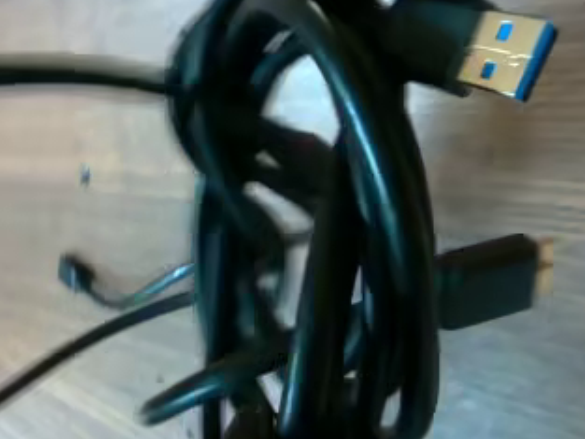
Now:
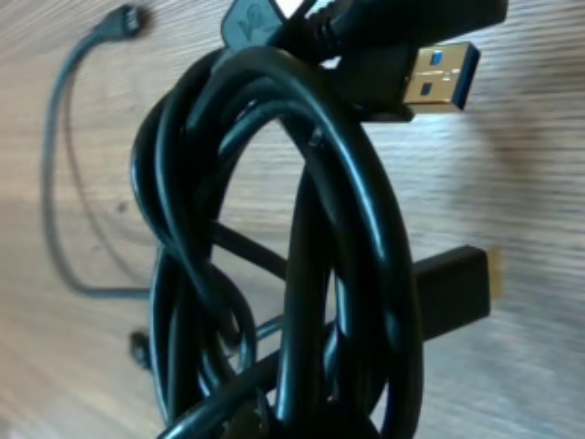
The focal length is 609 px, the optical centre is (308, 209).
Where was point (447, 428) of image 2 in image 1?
[459, 413]
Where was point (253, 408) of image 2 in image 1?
on the gripper
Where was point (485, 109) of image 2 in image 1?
hidden
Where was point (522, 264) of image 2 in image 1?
[552, 233]
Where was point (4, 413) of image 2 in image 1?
out of view
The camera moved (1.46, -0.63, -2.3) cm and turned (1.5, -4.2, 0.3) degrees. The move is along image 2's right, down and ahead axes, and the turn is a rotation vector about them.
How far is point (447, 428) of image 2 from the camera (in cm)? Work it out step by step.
In image 1: (459, 413)
Lens distortion: small
Corrected for the turn = (459, 413) rotated by (-1.5, 4.2, -0.3) degrees = (510, 435)
Shift in x = 510 - 447 = 63 px
Pixels from centre = 510 - 308 = 202 px
Depth = (focal length * move right - pixels from centre * move ahead) / shift = (609 * 1.46 - 202 * (-2.3)) / 63 = (889.14 - (-464.6)) / 63 = 1353.74 / 63 = 21.5 cm
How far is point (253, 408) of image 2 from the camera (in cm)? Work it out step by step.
In image 1: it moves with the camera, so can't triangulate
Depth ≈ 8.9 cm
